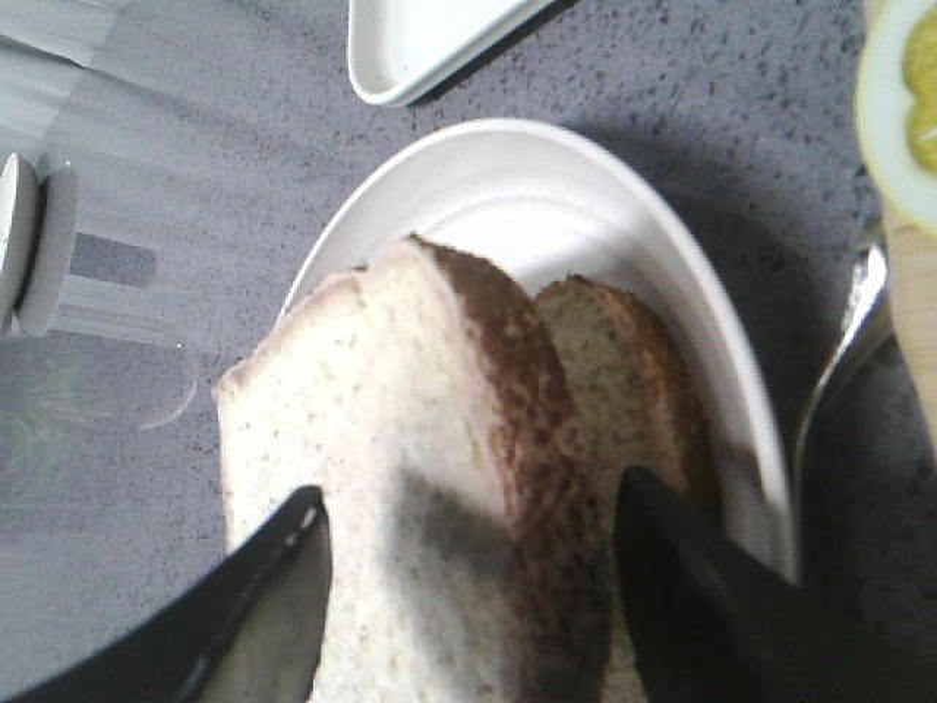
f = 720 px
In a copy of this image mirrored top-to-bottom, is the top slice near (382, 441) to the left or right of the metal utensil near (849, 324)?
left
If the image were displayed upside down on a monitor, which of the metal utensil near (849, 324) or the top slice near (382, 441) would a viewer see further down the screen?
the metal utensil
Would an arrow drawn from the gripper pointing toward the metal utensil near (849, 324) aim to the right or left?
right
